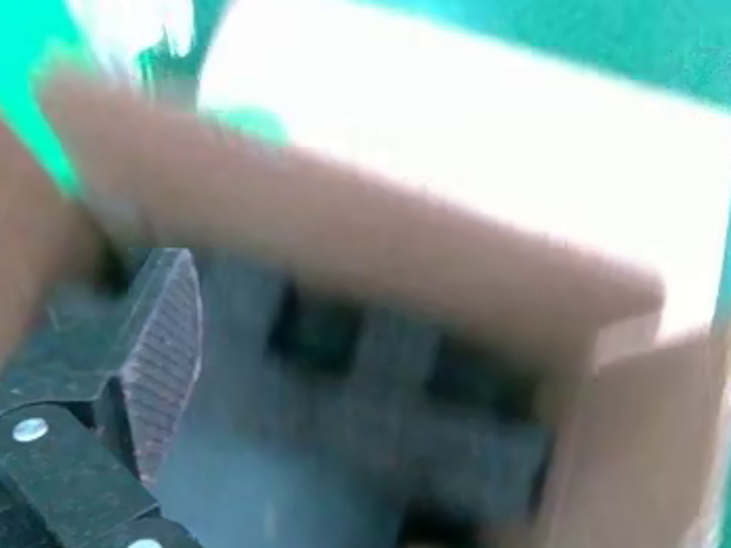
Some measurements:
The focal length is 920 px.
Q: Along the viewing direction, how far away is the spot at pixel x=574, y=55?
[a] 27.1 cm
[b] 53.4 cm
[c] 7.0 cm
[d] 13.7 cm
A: b
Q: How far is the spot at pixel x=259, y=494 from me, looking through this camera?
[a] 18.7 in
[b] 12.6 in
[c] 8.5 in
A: a
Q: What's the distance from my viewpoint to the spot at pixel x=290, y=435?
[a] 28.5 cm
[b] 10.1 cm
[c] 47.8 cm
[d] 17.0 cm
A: c
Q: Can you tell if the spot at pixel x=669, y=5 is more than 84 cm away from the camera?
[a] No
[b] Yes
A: a
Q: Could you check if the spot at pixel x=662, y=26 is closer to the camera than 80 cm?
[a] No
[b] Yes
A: b
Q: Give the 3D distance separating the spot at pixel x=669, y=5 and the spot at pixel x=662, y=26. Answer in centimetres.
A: 1.5 cm
